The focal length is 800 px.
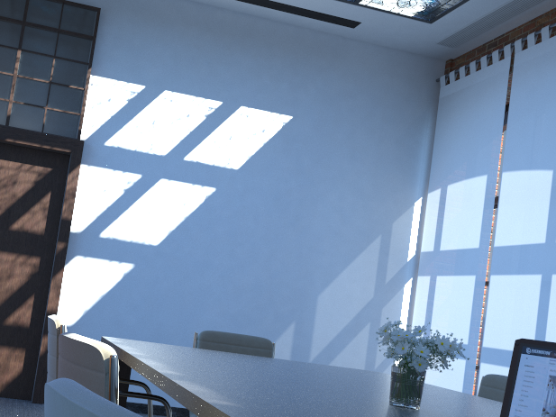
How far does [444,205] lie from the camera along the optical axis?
801 centimetres

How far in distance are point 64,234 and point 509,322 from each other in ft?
12.9

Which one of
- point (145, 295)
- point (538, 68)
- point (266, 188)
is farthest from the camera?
point (266, 188)

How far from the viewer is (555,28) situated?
276 inches

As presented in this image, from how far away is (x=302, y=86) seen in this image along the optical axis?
815 cm

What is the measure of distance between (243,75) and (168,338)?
8.80 ft

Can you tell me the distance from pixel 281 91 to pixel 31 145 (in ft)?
8.28

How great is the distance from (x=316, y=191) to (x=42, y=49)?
298 centimetres

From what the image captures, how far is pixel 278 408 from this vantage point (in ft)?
7.21

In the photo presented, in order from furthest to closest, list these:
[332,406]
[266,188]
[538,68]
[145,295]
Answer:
[266,188]
[145,295]
[538,68]
[332,406]

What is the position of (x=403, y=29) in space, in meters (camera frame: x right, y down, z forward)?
(1.20, -1.73, 7.94)

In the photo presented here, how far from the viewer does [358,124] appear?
27.3ft

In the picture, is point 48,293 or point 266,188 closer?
point 48,293

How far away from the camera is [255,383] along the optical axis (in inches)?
115

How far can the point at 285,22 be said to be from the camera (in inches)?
321

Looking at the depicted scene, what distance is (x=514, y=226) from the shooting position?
6845mm

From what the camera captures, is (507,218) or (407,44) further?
(407,44)

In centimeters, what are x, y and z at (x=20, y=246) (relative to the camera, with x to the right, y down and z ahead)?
(-237, 35, 718)

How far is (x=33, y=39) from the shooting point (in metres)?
7.28

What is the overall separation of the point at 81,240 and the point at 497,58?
4.19 metres

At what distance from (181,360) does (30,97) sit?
4.47 m

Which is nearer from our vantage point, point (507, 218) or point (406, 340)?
point (406, 340)

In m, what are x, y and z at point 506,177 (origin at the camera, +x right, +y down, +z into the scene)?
(1.97, -0.26, 7.09)
